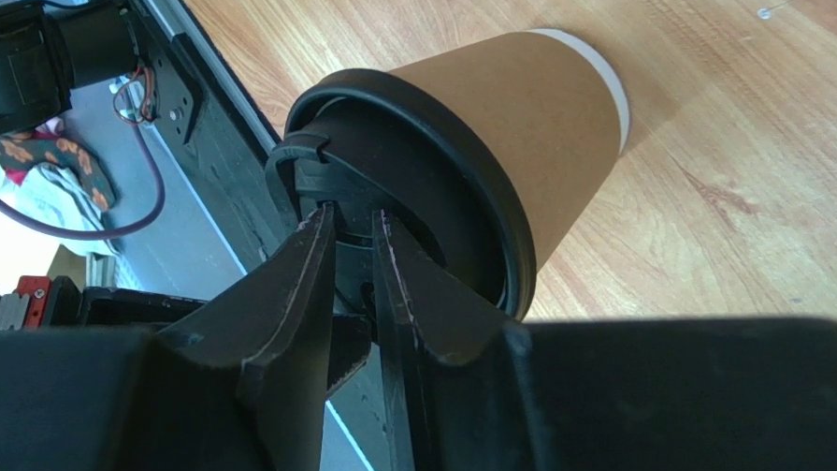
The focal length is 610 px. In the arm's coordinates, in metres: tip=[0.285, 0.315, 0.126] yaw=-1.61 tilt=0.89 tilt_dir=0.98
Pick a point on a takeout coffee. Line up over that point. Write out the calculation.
Takeout coffee: pixel (513, 120)
Going straight down, the gripper lands at: (585, 100)
Offset right in the image ≈ 0.009 m (measured parallel to the ground, though from here the point appears left of the landing spot)
Offset up in the image ≈ 0.014 m (measured parallel to the ground, though from here the point appears below the landing spot)
Image right, in the arm's axes = (cos(yaw), sin(yaw)) = (cos(-1.61), sin(-1.61)) = (-0.039, -0.999)
Image up, in the arm's axes = (-sin(yaw), cos(yaw)) = (0.999, -0.039)
Move = offset right × image right + offset up × image up = 0.009 × (-0.039, -0.999) + 0.014 × (0.999, -0.039) = (0.014, -0.010) m
New position = tip + move = (0.285, 0.315) + (0.014, -0.010) = (0.299, 0.305) m
Length of the move = √(0.014² + (-0.010)²) = 0.017 m
Lined up to begin with (within 0.02 m)? 0.017 < 0.02, so yes
